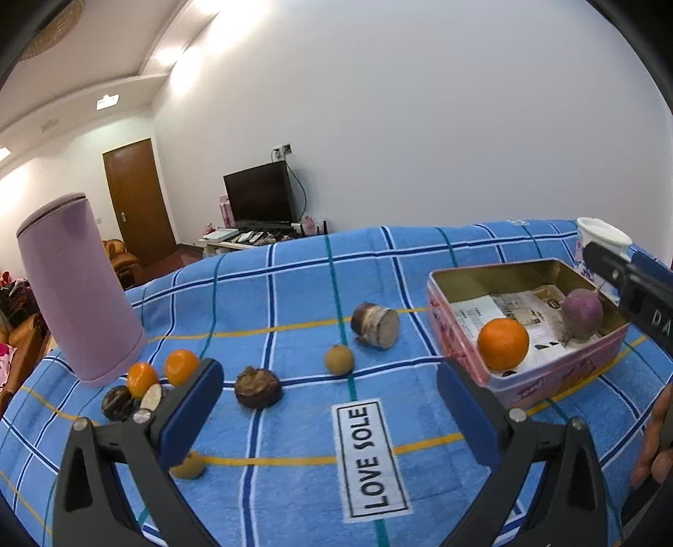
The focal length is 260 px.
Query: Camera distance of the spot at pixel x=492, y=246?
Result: 29.7 centimeters
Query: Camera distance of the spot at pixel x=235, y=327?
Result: 29.0 centimeters
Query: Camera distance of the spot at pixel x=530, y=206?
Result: 87.3 centimeters
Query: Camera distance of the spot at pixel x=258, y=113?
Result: 160.1 centimeters
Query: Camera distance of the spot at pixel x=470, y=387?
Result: 8.0 centimeters
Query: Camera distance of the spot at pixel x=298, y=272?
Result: 31.5 centimeters
